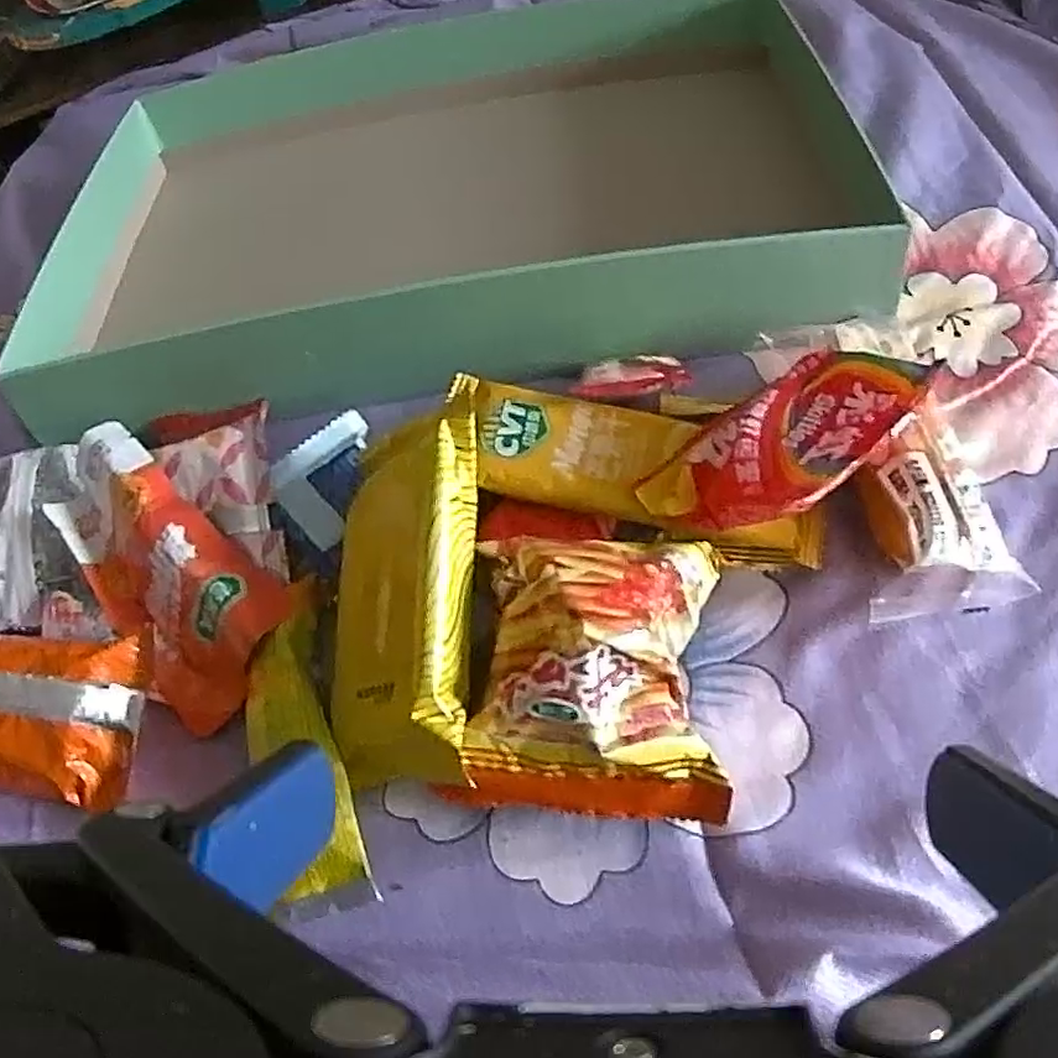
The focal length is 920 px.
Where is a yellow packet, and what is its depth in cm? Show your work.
Position in the image: (410, 525)
Endpoints: (395, 776), (415, 423)
Size in pixels = sqrt((415 - 395)^2 + (776 - 423)^2) = 354 px
Physical size ≈ 10.6 cm
Distance = focal length * physical size / size in pixels = 920 * 10.6 / 354 = 27.5 cm
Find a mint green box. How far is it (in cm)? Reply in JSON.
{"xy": [533, 189], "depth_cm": 43.1}
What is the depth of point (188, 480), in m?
0.30
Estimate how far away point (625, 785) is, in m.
0.24
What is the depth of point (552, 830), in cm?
25.7
